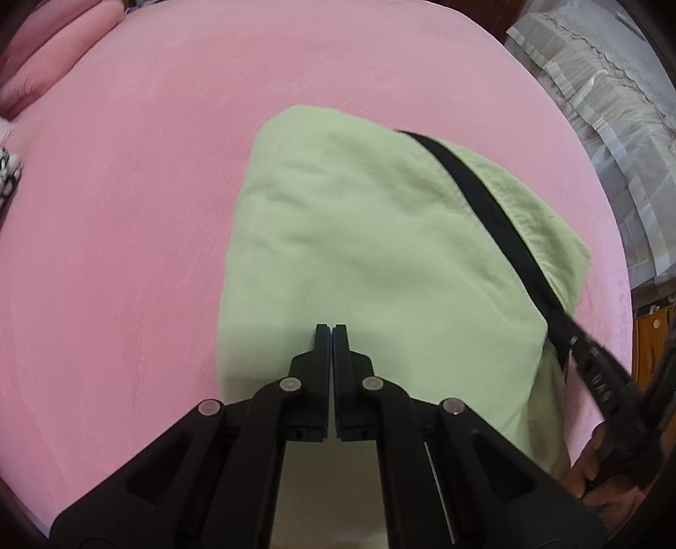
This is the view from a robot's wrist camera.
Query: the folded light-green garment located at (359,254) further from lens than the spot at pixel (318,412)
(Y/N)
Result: Y.
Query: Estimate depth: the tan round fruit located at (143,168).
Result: No tan round fruit visible.
